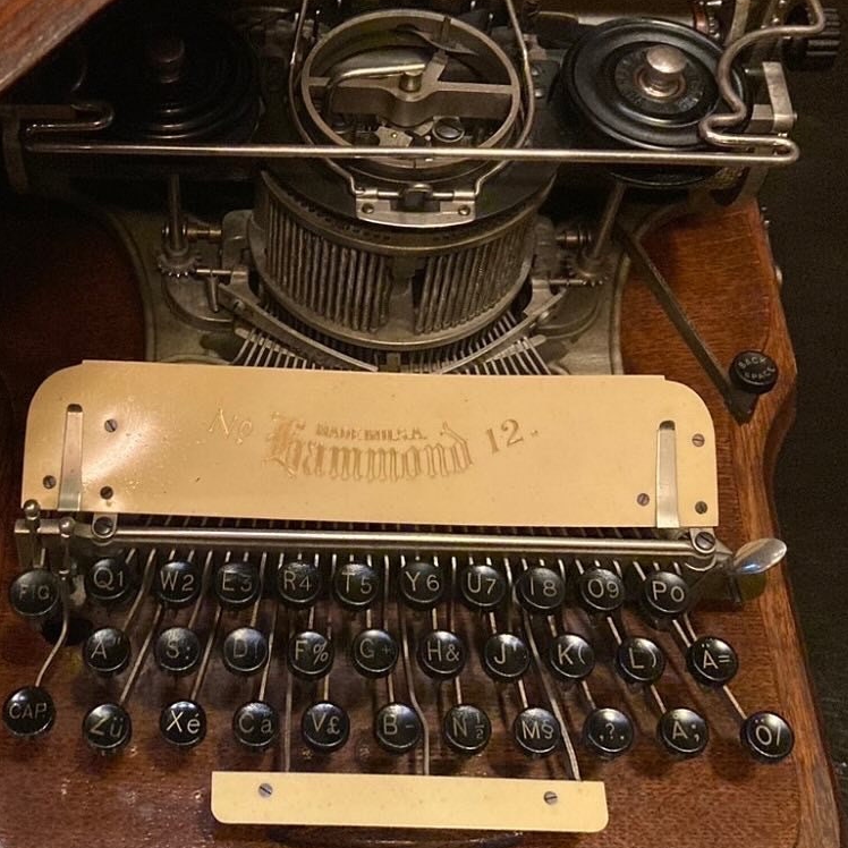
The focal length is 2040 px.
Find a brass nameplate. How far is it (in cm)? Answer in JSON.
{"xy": [371, 449], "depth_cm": 73.2}
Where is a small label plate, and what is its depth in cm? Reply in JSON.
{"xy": [408, 800], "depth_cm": 70.0}
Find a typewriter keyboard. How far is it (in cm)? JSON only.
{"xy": [383, 660], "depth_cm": 71.3}
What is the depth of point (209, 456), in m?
0.73
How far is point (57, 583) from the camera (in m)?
0.73
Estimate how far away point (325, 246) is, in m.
0.74
